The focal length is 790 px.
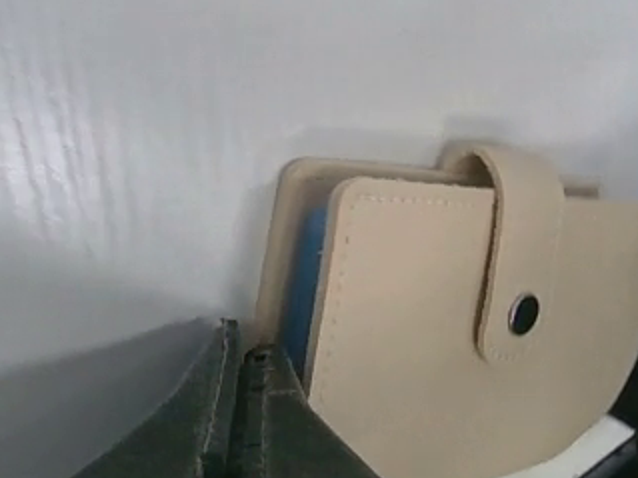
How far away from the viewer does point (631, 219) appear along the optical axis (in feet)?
0.612

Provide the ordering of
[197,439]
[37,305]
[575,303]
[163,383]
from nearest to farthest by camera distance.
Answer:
[197,439] < [37,305] < [163,383] < [575,303]

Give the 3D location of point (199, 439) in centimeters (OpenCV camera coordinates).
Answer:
(-1.5, 2.4, 9.4)

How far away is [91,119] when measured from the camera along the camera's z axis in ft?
0.395

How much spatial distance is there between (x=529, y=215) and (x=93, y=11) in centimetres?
9.3

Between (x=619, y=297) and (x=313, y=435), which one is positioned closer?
(x=313, y=435)

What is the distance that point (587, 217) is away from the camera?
17.5cm

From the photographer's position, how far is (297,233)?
0.150 meters

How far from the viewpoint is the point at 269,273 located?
0.151m

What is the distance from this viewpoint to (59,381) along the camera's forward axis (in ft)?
0.425

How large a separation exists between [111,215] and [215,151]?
22 millimetres

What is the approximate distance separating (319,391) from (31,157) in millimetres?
65

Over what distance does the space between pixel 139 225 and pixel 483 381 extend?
0.277 feet

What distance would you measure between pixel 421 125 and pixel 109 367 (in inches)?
3.20

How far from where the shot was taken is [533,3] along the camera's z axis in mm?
180

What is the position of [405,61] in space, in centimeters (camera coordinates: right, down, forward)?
(1.7, -3.6, 15.9)

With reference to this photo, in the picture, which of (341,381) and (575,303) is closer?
(341,381)

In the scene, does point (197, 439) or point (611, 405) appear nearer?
point (197, 439)

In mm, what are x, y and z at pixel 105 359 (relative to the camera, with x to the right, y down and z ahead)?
(-37, 21, 134)

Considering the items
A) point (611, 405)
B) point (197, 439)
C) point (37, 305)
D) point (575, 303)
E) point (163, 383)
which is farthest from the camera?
point (611, 405)

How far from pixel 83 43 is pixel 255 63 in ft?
0.104

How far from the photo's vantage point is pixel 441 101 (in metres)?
0.169

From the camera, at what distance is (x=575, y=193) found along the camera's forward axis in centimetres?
21.1
